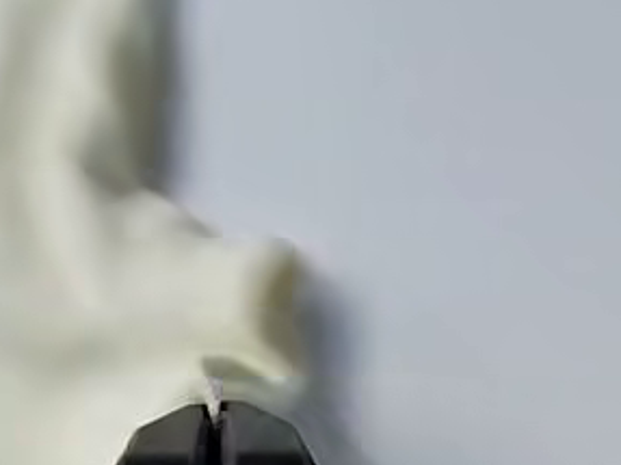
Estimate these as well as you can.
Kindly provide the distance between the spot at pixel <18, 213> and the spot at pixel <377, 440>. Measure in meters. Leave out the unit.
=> 0.111
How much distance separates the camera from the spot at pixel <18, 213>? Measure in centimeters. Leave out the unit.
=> 17.2
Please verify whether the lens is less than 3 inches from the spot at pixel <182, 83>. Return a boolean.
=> False
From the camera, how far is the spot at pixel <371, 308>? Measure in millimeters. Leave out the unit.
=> 149
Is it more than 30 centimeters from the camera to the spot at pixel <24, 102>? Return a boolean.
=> False
